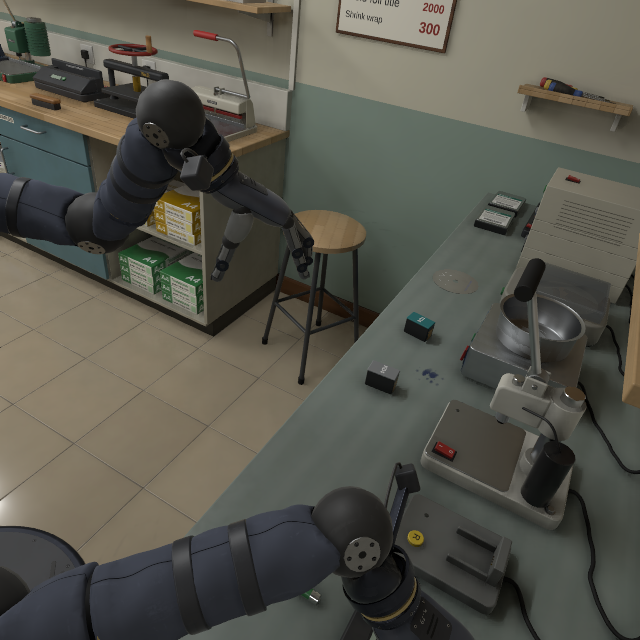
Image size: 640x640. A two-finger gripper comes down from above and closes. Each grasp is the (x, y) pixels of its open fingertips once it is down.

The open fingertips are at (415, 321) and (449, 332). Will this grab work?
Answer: No

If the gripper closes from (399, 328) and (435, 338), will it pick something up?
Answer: Yes

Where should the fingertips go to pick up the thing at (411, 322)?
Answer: [[401, 324], [435, 338]]

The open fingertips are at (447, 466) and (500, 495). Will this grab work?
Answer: No

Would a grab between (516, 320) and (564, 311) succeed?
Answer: No

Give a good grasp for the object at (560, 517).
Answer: [[513, 307], [579, 332]]

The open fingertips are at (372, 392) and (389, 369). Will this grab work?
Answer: Yes

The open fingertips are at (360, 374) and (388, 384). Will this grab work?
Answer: No

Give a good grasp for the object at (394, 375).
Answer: [[363, 374], [399, 387]]

